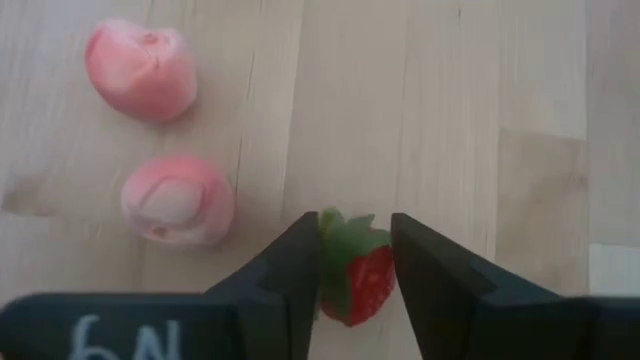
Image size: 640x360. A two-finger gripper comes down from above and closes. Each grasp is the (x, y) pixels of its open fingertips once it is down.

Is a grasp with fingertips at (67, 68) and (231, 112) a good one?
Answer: Yes

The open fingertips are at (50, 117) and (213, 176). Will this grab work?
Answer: No

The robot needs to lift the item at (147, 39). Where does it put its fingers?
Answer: [[85, 128], [219, 48]]

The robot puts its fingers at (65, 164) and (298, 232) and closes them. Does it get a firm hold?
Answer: Yes

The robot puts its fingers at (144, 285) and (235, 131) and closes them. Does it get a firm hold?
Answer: Yes

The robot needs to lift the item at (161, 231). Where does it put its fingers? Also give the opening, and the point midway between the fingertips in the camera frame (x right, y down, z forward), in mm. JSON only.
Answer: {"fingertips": [[165, 274], [207, 132]], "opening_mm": 50, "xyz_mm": [-46, 8, 112]}

